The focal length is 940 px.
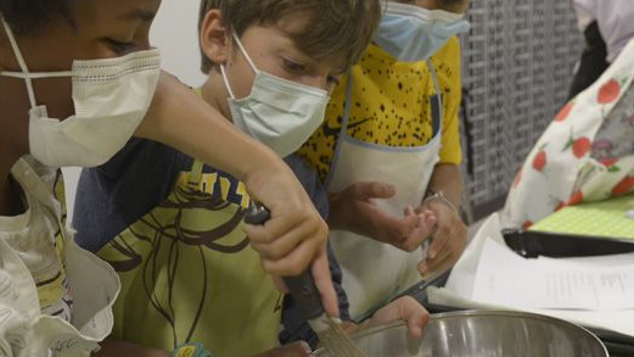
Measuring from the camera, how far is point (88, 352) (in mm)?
870

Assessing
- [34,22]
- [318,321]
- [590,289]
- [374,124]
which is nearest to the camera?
[34,22]

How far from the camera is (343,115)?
4.93ft

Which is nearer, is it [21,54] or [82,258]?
[21,54]

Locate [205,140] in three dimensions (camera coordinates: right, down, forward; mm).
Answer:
(-108, -37, 909)

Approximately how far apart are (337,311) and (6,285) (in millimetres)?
330

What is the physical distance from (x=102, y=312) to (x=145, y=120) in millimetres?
195

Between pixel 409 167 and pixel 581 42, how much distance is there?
4881mm

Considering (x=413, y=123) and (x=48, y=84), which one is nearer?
(x=48, y=84)

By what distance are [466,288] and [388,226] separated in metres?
0.18

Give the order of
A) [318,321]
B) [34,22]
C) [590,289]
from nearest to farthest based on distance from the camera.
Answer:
[34,22] < [318,321] < [590,289]

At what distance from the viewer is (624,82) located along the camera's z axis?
2.06 metres

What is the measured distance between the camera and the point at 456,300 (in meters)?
1.20

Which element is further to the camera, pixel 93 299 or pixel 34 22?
pixel 93 299

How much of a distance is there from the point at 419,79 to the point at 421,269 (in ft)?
1.12

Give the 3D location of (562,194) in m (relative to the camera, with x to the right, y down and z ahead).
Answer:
(0.54, 0.03, 2.04)

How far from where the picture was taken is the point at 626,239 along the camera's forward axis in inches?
59.5

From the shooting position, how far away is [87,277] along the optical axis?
3.09ft

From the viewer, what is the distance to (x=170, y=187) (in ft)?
3.72

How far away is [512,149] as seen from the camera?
5.13 metres

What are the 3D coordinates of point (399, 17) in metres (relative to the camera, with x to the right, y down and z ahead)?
(0.13, -0.25, 1.42)

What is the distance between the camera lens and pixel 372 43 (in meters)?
1.51

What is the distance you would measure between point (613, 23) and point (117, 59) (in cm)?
272
